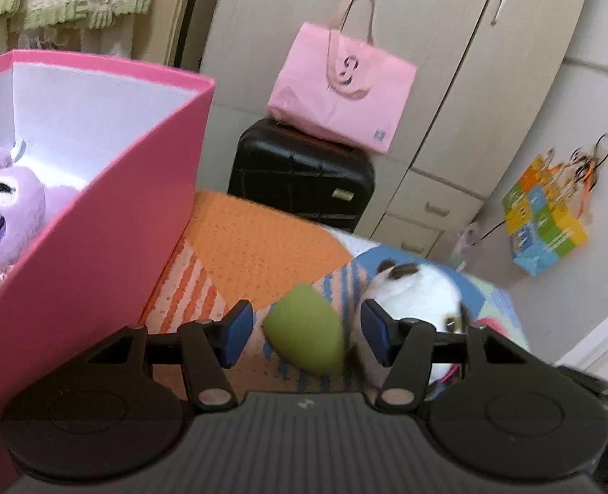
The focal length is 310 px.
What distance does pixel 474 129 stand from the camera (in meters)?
0.832

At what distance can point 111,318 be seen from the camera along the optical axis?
11.0 cm

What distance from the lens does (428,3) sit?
59.9 centimetres

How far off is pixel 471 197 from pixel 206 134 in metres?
0.927

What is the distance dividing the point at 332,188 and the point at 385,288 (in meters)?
0.599

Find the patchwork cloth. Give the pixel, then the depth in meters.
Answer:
(259, 248), 0.238 meters

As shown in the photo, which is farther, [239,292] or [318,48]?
[318,48]

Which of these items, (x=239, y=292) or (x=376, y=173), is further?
(x=376, y=173)

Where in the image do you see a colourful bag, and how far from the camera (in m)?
(543,214), 0.590 m

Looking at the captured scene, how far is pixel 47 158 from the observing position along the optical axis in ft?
0.652

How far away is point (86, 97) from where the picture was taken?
16.6cm

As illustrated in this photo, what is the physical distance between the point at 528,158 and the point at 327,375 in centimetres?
104.2

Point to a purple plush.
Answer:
[0, 214]

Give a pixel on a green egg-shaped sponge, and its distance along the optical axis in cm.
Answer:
(305, 338), 16.2 cm

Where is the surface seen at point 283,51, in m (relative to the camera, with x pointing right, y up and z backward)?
(-0.056, 0.528, -0.725)

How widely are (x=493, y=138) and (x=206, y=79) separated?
99.5 centimetres

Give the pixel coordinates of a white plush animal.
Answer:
[421, 290]

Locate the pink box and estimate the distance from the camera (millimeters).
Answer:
(92,248), 80 millimeters

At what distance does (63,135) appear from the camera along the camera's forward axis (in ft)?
0.607

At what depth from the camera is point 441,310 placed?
0.146 meters

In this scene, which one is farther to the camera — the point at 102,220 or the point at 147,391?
the point at 102,220

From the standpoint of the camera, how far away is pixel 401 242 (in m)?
1.150

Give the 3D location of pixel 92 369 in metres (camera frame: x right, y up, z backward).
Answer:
(-0.054, -0.032, -0.062)
